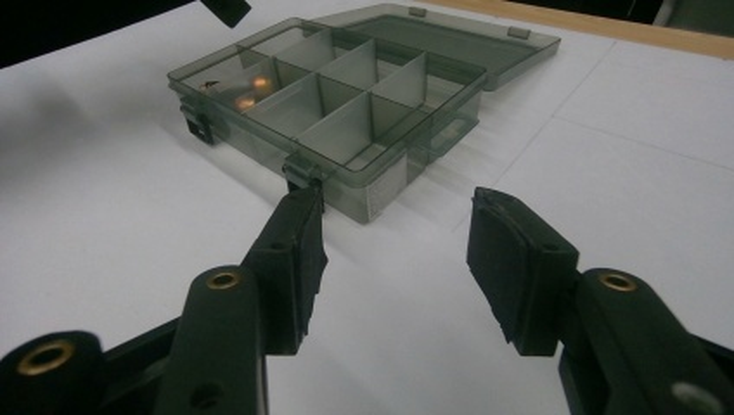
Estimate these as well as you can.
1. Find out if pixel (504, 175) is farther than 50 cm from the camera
no
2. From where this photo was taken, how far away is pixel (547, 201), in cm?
Estimated at 21.6 cm.
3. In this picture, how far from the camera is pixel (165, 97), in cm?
It's 33.5 cm away.
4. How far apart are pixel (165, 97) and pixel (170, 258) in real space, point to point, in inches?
Approximately 7.6 in.
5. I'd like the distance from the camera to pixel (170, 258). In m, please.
Approximately 0.209 m.
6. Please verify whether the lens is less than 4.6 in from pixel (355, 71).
no
